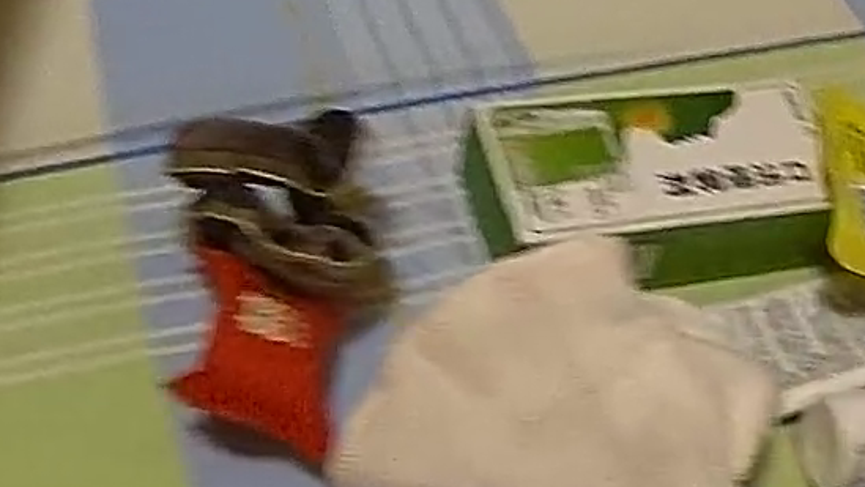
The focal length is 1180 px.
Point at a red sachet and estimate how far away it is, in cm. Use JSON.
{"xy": [267, 353], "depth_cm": 28.2}
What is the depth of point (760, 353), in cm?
32.6
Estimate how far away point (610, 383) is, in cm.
25.9
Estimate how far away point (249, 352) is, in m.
0.280
